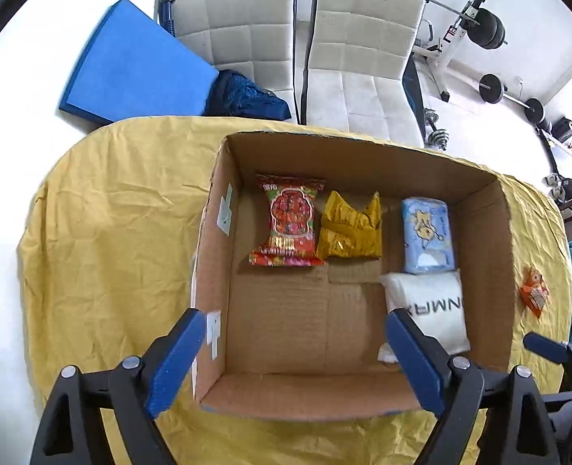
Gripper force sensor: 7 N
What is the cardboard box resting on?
The cardboard box is on a surface with a yellow cover.
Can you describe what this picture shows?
A gripper is held over an open cardboard box containing several small packets, set on a surface with a yellow cover, with chairs and weights in the background.
Which one is farther, camera-wise: the open cardboard box near (504, 249) or the blue mat near (129, 66)?
The blue mat.
From the camera's viewpoint, is the spot at pixel (409, 404) closer in than the yellow snack bag near (349, 229)? True or false?
True.
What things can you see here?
I can see an open cardboard box, red, yellow, blue and white packets, a yellow cover, white padded chairs, a blue panel, weights and black gripper parts.
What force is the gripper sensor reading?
The gripper force sensor reads 7 N.
What's the straight distance from the blue mat near (129, 66) over to the blue tissue pack near (427, 234)? Measure in inches.
24.7 inches.
What depth would a depth sensor at the camera report for the blue tissue pack near (427, 234)? Measure in inches.
10.6 inches.
